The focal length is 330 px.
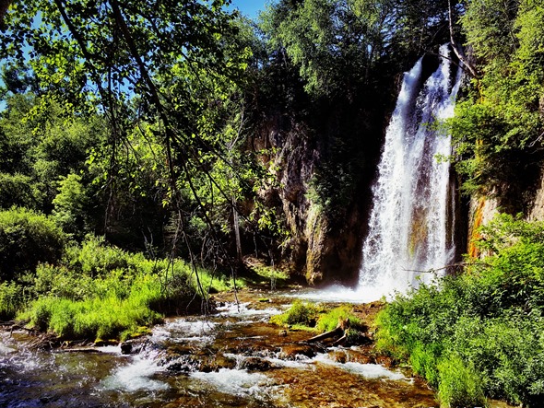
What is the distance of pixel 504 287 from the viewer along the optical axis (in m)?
6.38

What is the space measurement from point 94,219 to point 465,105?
2003cm

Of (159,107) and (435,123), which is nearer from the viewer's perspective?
(159,107)

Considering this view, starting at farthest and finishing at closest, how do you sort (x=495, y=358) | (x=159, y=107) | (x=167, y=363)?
(x=167, y=363) > (x=495, y=358) > (x=159, y=107)

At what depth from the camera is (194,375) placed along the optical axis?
256 inches

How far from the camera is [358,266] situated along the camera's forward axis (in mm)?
18521

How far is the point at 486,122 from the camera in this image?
1021cm

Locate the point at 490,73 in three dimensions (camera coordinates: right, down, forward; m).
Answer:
(7.24, -4.32, 10.79)

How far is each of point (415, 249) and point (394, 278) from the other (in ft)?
6.18

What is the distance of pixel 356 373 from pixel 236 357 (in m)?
2.55

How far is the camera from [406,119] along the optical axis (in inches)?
749

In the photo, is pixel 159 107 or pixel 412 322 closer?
pixel 159 107

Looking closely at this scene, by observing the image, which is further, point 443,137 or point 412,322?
point 443,137

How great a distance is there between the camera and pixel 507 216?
7.14m

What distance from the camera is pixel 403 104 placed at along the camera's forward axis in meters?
19.7

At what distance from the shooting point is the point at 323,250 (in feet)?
63.9

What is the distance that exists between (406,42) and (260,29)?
10.8 metres

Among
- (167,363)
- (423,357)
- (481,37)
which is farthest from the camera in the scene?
(481,37)

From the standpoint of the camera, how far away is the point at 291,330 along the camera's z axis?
9.15 metres

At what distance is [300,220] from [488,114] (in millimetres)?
12807

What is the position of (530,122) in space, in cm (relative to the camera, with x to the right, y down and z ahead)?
(698, -219, 878)

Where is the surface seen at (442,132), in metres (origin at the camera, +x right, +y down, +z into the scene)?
(6.32, -2.67, 12.14)

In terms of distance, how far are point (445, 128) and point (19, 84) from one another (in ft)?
170
